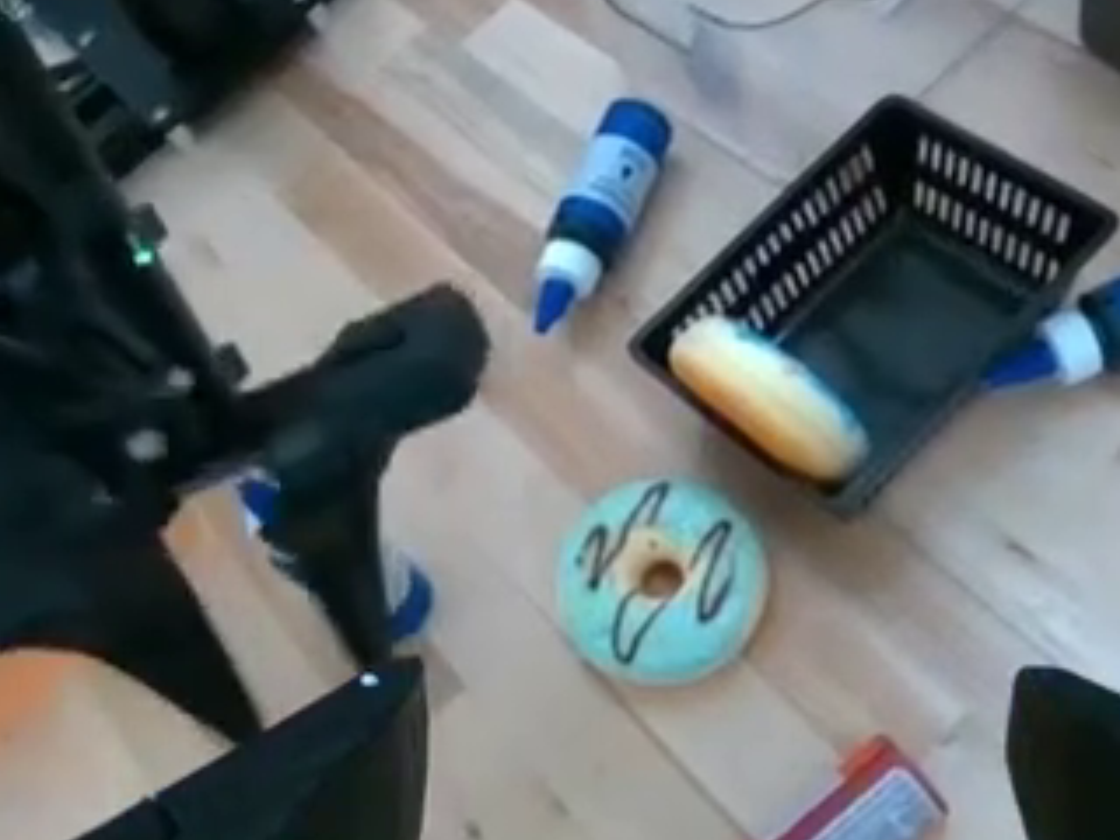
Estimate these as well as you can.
Where in the image can you see a black basket? Return JSON. Answer: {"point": [915, 246]}
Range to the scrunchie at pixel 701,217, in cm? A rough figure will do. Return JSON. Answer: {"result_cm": null}
What's your best estimate of how long the bun at pixel 764,393 is, in cm? A rough figure will do. Return JSON. Answer: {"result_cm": 8}
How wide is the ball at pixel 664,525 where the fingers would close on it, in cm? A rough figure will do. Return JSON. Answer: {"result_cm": null}
